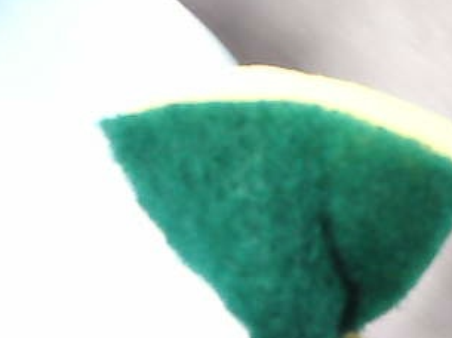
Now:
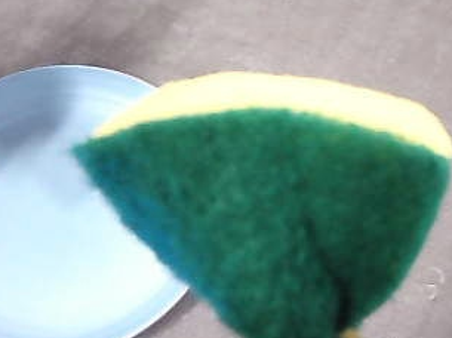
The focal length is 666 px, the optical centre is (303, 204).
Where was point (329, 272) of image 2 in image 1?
moved
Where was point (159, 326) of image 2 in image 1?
hidden
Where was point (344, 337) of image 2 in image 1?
on the gripper
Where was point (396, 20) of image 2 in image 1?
out of view
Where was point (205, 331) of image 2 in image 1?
hidden
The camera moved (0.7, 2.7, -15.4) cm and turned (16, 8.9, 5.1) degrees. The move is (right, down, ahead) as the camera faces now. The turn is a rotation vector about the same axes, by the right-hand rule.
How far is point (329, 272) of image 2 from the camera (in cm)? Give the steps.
Match in image 1: it moved, so can't triangulate
Depth by eye ≈ 10.5 cm
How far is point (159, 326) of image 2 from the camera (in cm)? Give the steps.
Match in image 1: hidden, so can't triangulate
Depth by eye ≈ 40.9 cm
